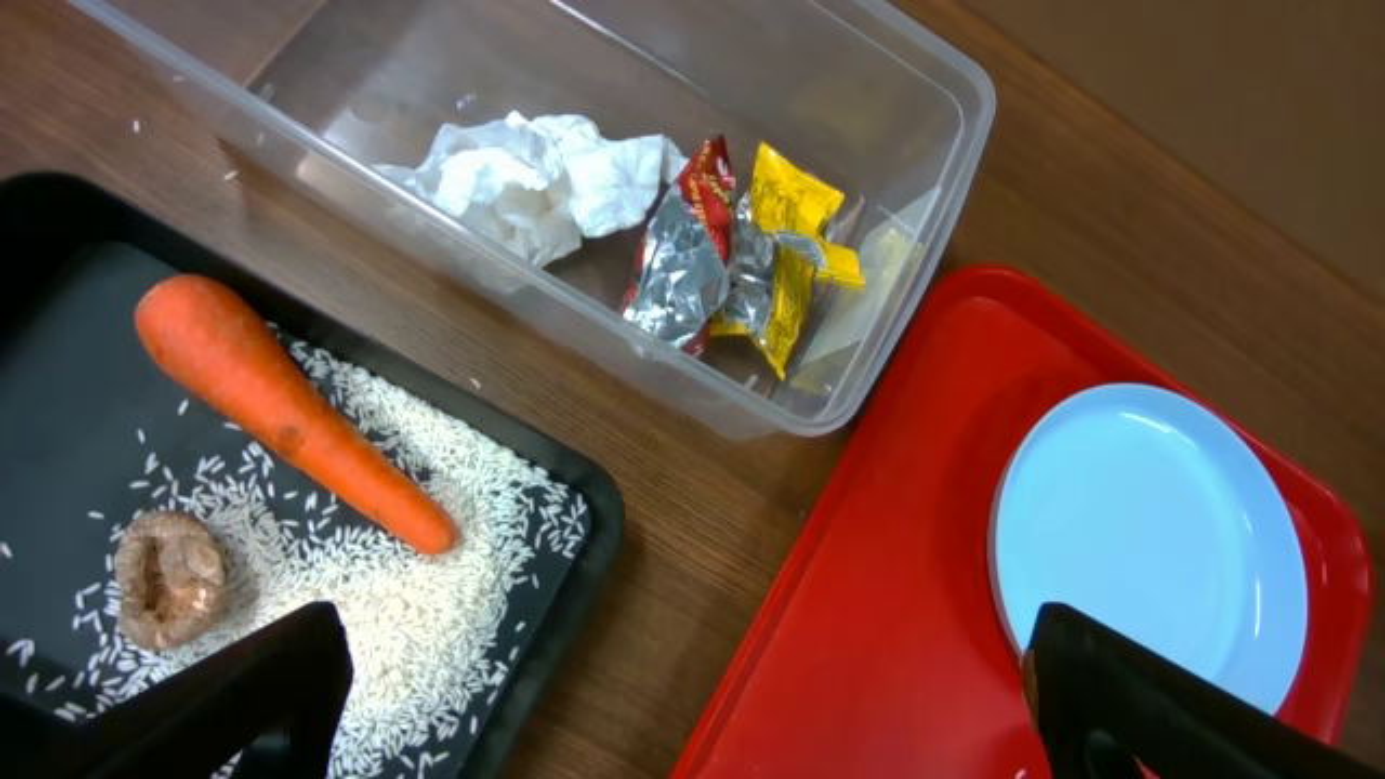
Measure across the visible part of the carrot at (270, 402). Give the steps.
Real span ≈ 14.0 cm
Endpoints: (154, 286), (416, 548)
Span in the image = √((416 - 154)² + (548 - 286)²) = 371 px
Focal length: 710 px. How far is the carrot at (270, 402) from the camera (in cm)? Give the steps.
Distance from the camera = focal length · real span / span in the image = 710 · 14.0 / 371 = 26.8 cm
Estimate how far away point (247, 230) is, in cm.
31.3
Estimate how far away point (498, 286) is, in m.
0.29
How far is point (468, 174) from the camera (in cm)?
28.2
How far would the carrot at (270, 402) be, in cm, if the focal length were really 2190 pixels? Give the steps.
Distance from the camera = focal length · real span / span in the image = 2190 · 14.0 / 371 = 82.6 cm
